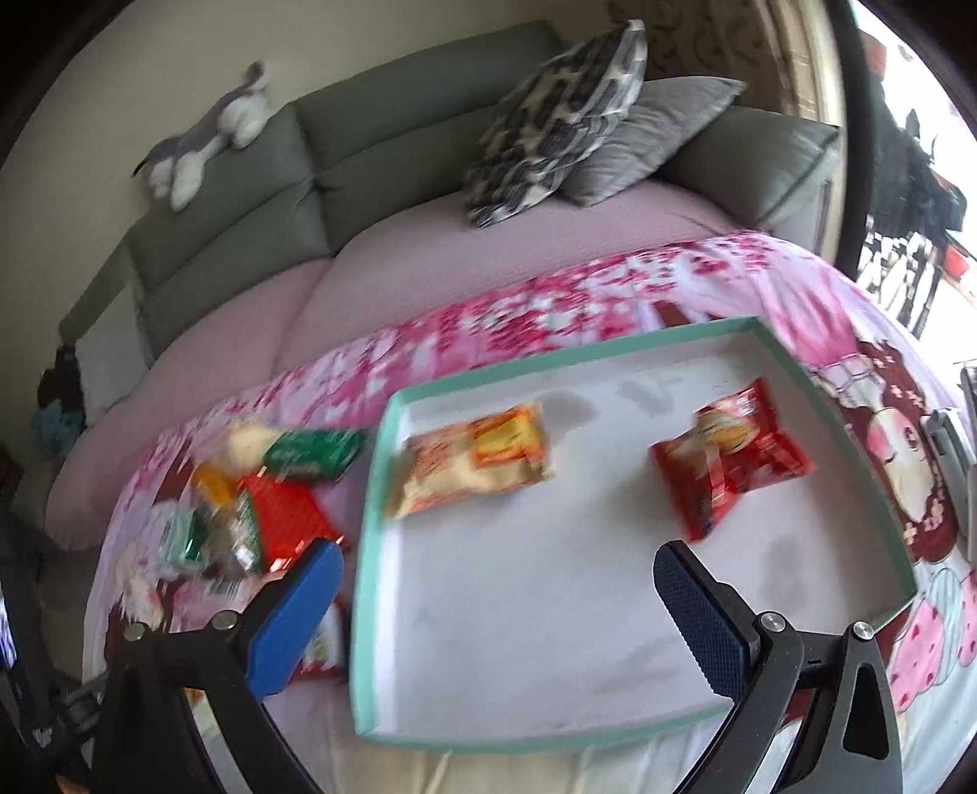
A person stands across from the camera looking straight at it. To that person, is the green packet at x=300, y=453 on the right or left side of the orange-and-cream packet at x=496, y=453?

right

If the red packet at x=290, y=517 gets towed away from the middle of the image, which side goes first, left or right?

left

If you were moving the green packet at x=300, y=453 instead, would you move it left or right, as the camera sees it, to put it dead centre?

right

